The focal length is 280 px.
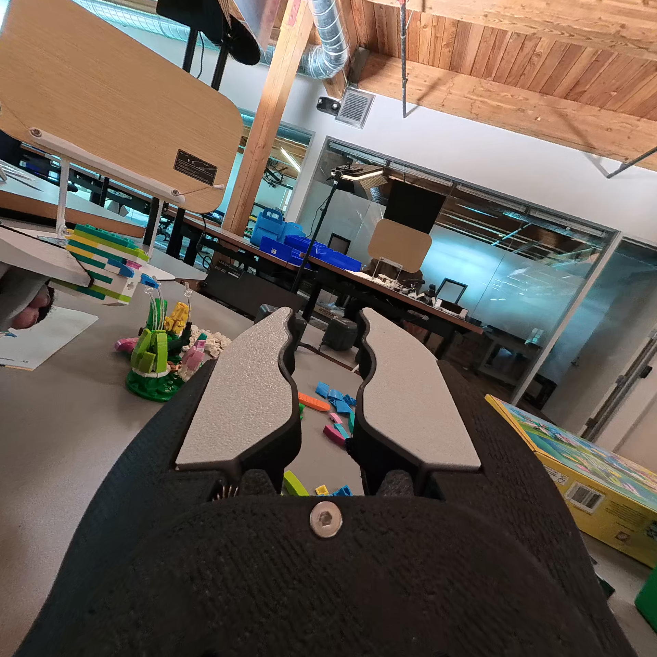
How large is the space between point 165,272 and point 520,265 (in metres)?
4.011

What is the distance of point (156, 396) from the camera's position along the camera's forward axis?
0.235 m

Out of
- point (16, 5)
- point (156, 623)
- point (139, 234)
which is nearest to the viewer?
point (156, 623)

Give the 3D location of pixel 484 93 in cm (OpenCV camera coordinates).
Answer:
(180.4, -271.6, 319.1)

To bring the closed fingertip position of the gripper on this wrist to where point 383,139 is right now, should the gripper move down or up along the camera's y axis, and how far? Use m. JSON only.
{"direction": "up", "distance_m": 2.474}

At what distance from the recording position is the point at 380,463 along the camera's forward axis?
0.071 metres

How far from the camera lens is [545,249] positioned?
3.364 metres

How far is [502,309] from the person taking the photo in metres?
3.529

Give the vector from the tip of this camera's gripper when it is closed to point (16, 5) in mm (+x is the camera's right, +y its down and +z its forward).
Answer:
(-457, -465, 260)

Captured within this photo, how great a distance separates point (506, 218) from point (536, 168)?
569 millimetres

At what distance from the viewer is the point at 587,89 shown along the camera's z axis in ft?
9.169

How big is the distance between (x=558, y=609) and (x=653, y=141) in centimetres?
476.6

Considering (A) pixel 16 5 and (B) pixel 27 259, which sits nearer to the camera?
(B) pixel 27 259

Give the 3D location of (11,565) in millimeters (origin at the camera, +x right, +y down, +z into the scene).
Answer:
(-131, 98, 114)

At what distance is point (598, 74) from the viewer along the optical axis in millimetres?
2611

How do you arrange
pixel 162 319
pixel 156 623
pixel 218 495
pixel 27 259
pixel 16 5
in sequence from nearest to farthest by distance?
pixel 156 623, pixel 218 495, pixel 27 259, pixel 162 319, pixel 16 5

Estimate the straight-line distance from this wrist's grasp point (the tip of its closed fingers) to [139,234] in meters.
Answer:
0.865

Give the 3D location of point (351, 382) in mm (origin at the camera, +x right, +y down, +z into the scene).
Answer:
(38, 88, 447)

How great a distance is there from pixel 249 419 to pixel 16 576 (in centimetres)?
13.6

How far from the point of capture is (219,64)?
1.750m

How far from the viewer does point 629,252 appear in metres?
3.153

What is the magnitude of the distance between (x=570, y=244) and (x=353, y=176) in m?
3.216

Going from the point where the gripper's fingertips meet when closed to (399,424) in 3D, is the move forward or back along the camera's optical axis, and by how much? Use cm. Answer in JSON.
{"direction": "back", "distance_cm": 7.3}

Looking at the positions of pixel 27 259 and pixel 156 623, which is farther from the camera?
pixel 27 259

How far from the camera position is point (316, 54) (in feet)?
9.125

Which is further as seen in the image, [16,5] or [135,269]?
[16,5]

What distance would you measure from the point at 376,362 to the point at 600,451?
539 mm
